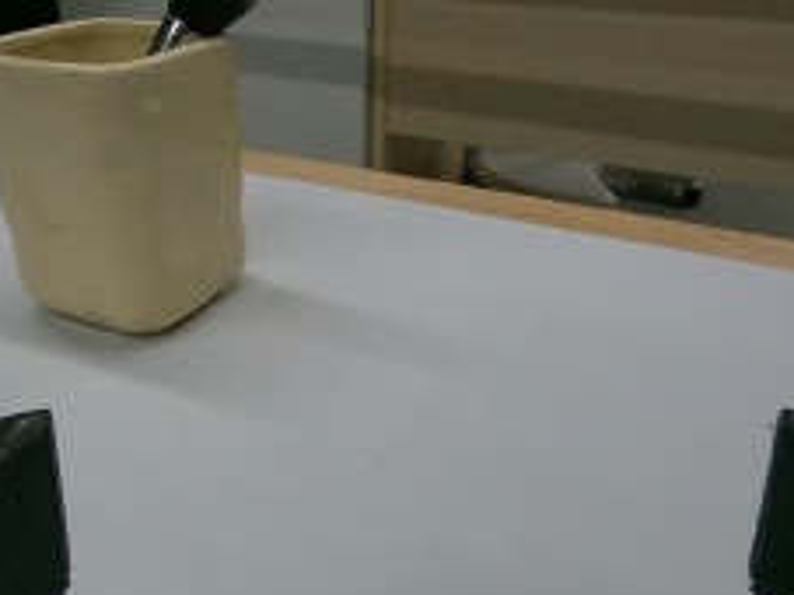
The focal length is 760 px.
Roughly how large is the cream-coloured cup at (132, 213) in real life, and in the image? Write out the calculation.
Actual size ≈ 14.1 cm
Endpoints: (89, 21), (158, 328)
Size in the image = √((158 - 89)² + (328 - 21)²) = 315 px
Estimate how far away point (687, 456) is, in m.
0.264
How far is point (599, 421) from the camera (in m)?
0.280
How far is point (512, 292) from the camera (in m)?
0.362
